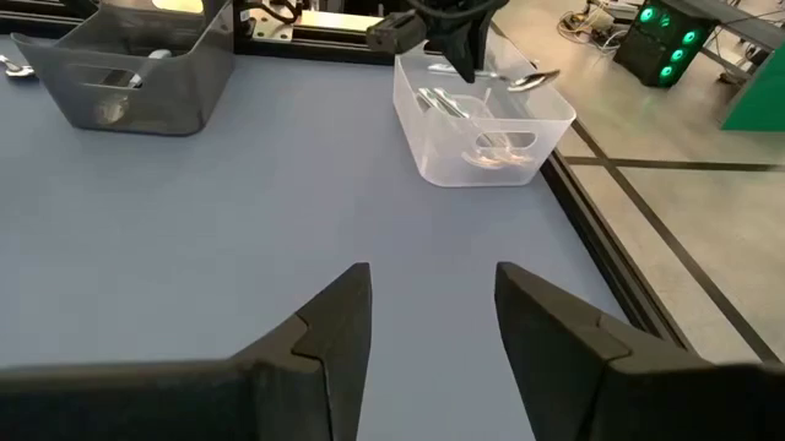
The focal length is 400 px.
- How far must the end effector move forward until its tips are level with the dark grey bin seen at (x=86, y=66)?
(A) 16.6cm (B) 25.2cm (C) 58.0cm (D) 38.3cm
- B
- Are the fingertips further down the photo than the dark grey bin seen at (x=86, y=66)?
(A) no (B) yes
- B
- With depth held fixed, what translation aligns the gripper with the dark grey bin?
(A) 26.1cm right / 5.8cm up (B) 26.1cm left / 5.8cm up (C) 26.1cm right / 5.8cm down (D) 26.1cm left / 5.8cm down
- B
